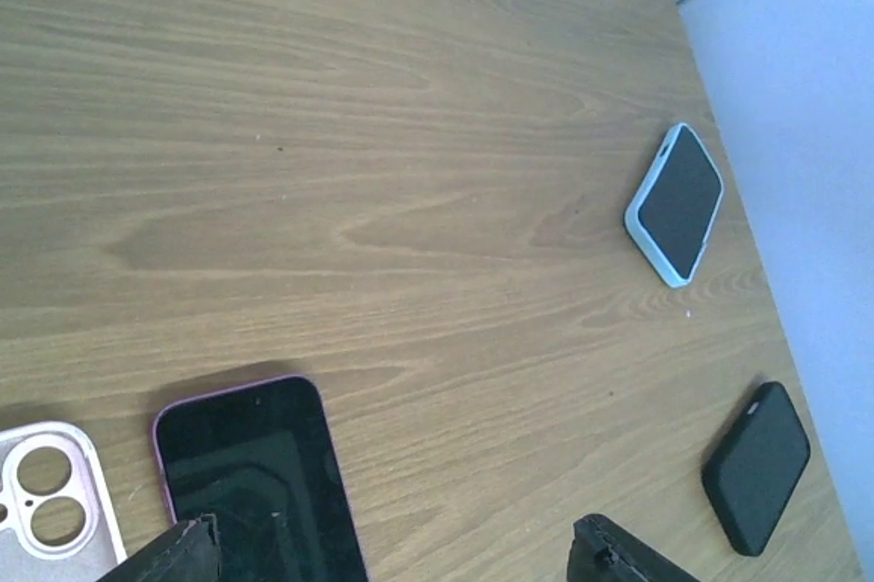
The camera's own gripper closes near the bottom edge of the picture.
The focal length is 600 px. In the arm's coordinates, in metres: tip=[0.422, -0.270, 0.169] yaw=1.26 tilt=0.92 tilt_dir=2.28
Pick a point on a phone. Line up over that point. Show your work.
Phone: pixel (247, 457)
Going straight down, the gripper lands at: (160, 543)
Offset right in the image ~ 0.028 m
Offset up in the image ~ 0.032 m
Image right, in the arm's axes = (cos(yaw), sin(yaw)) = (cos(1.26), sin(1.26)) = (0.306, 0.952)
Image up, in the arm's axes = (-sin(yaw), cos(yaw)) = (-0.952, 0.306)
Move = offset right * image right + offset up * image up = 0.028 * (0.306, 0.952) + 0.032 * (-0.952, 0.306) = (-0.022, 0.036) m
New position = tip + move = (0.422, -0.270) + (-0.022, 0.036) = (0.400, -0.234) m
Length of the move = sqrt((-0.022)**2 + 0.036**2) = 0.042 m
Lined up before the move (within 0.02 m)? 0.042 >= 0.02, so no
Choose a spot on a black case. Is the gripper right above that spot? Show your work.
Black case: pixel (755, 469)
Going straight down, the gripper lands at: (160, 543)
Offset right in the image ~ 0.423 m
Offset up in the image ~ 0.041 m
Image right, in the arm's axes = (cos(yaw), sin(yaw)) = (cos(1.26), sin(1.26)) = (0.306, 0.952)
Image up, in the arm's axes = (-sin(yaw), cos(yaw)) = (-0.952, 0.306)
Move = offset right * image right + offset up * image up = 0.423 * (0.306, 0.952) + 0.041 * (-0.952, 0.306) = (0.090, 0.415) m
New position = tip + move = (0.422, -0.270) + (0.090, 0.415) = (0.512, 0.145) m
Length of the move = sqrt(0.090**2 + 0.415**2) = 0.425 m
Lined up (within 0.02 m)? 0.425 >= 0.02, so no
